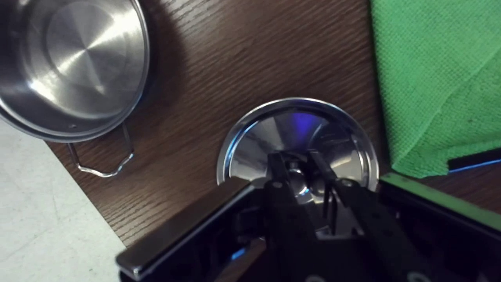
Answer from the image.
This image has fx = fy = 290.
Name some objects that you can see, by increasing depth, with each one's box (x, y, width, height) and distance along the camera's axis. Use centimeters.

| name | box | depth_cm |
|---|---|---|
| green cloth | [372, 0, 129, 177] | 15.5 |
| stainless steel pot | [0, 0, 150, 177] | 17.5 |

